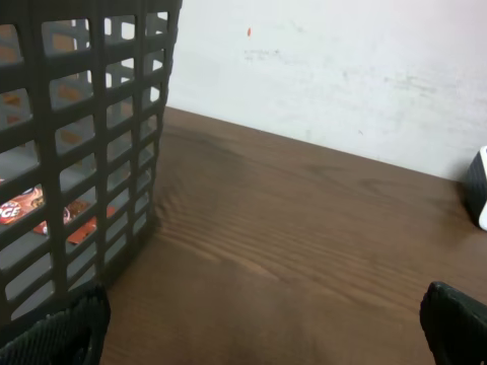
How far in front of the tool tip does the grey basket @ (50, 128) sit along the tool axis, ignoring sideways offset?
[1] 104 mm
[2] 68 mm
2
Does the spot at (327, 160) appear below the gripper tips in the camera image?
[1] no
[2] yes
1
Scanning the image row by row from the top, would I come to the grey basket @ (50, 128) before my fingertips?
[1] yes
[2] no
1
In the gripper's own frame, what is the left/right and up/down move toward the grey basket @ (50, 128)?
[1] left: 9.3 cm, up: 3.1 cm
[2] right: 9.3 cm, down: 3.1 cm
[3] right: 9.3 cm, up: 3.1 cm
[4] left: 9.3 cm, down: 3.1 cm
1
